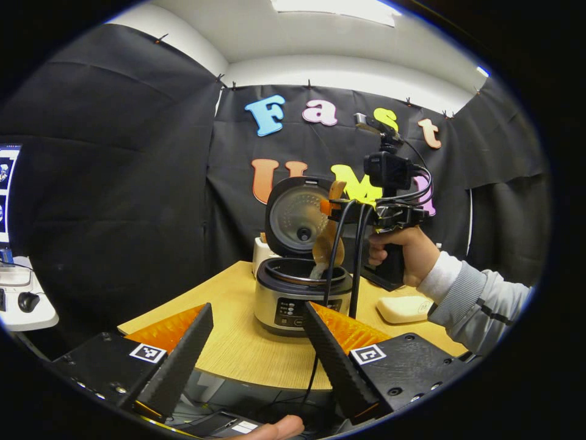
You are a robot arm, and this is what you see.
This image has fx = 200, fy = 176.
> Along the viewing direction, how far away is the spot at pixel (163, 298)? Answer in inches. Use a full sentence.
In this image, the depth of the spot at pixel (163, 298) is roughly 30.3 in.
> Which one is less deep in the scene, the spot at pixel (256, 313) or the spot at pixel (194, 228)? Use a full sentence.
Comparing how far the spot at pixel (256, 313) and the spot at pixel (194, 228) are from the camera, the nearer is the spot at pixel (256, 313).
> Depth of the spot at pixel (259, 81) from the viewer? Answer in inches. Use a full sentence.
The distance from the camera to the spot at pixel (259, 81) is 42.0 in.
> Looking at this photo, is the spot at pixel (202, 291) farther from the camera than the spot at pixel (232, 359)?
Yes
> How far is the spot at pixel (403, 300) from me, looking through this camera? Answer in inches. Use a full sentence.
The estimated depth of the spot at pixel (403, 300) from the camera is 18.6 in.
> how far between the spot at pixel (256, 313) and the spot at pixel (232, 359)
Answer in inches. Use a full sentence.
The 3D distance between the spot at pixel (256, 313) and the spot at pixel (232, 359) comes to 5.3 in.
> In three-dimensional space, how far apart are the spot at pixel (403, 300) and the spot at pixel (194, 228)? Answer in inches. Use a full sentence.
Taking depth into account, the spot at pixel (403, 300) and the spot at pixel (194, 228) are 40.8 in apart.
